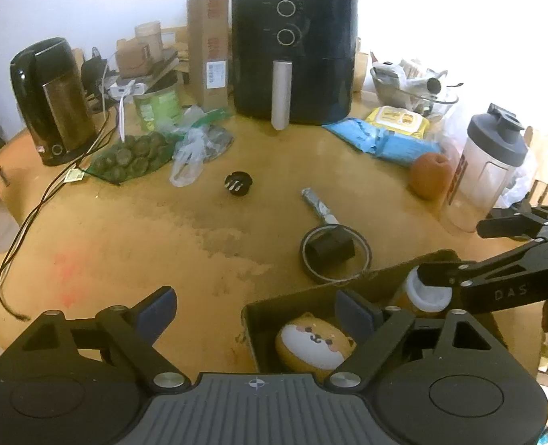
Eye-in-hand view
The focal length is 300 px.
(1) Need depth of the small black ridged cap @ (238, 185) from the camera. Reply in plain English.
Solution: I'd estimate 429 millimeters.
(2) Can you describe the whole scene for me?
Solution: A light brown wooden tabletop fills most of the view, with a tall black appliance, packets, a wire basket and a clear lidded container toward the back and right. A dark kettle-like object and a bag of round green items sit on the left, while a few small dark objects lie near the middle. In the foreground, black gripper parts reach over a dark bin holding a tan rounded item and a pale round one.
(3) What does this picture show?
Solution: It shows a cluttered wooden table seen from above a black gripper, with a dark open bin in front and assorted household items, bags and containers spread around.
